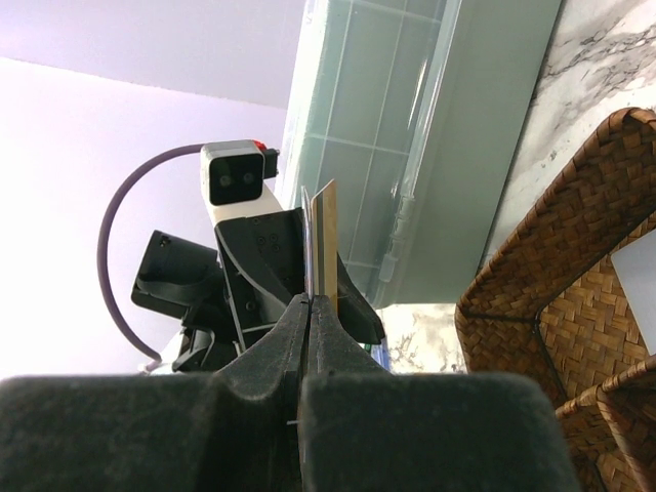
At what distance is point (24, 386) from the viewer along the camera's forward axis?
33 millimetres

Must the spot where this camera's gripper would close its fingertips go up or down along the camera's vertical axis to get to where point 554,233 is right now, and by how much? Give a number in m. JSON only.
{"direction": "up", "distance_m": 0.030}

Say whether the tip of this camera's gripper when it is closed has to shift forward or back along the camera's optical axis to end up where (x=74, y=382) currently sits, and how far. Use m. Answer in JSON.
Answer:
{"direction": "back", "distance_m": 0.116}

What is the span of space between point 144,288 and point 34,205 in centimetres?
74.1

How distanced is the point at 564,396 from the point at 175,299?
1.049 feet

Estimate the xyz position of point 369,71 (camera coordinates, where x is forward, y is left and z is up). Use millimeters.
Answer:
(341, -33, 152)

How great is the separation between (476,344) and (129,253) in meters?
0.848

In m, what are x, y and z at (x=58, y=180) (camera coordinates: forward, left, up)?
(0.882, 0.605, 0.151)

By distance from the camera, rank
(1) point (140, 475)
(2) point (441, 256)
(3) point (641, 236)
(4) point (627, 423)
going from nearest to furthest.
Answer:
(1) point (140, 475) < (4) point (627, 423) < (3) point (641, 236) < (2) point (441, 256)

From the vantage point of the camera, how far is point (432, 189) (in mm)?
370

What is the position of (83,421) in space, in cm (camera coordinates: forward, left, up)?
(3.1, 1.9, -1.4)

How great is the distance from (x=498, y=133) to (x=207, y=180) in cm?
26.7

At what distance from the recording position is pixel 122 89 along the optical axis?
35.58 inches

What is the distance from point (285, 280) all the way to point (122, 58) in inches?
32.68

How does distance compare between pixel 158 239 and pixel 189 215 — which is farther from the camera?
pixel 189 215

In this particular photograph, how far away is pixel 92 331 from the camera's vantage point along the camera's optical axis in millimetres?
912

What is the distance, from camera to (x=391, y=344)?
2.093ft

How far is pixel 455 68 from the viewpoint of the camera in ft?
1.092

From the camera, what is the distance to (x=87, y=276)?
2.971ft

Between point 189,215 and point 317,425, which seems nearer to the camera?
point 317,425

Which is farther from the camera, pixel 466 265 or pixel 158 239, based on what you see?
pixel 466 265

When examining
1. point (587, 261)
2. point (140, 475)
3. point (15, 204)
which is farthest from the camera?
point (15, 204)

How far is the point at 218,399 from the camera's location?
39mm

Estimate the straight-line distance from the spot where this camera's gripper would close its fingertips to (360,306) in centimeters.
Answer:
9.6

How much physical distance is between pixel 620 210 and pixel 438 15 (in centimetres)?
20.9

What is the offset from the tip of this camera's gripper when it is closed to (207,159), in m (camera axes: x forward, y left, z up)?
(0.136, 0.082, 0.083)

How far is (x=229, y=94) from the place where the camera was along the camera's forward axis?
944 millimetres
